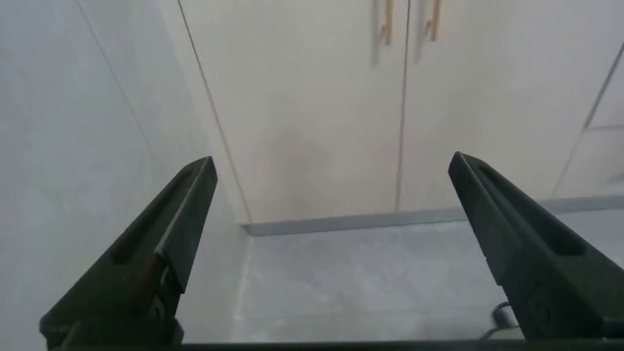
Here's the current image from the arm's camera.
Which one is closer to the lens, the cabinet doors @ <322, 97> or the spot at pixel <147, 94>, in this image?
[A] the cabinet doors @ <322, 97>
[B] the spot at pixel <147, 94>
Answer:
[B]
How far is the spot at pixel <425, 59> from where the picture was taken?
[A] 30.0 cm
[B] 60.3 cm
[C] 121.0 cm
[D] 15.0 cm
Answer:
[B]
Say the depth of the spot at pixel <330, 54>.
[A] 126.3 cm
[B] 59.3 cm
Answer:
[B]
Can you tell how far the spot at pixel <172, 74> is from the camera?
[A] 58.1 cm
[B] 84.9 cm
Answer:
[A]
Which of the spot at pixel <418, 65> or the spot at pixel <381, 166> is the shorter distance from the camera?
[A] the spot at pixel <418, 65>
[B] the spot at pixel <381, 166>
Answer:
[A]
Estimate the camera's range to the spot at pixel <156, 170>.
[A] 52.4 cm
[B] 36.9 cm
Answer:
[A]
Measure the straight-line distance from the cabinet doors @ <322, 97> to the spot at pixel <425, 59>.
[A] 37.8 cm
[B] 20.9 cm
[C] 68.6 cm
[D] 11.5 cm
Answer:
[B]
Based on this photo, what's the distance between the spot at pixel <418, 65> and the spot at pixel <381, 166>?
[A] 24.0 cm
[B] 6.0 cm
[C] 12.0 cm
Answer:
[A]
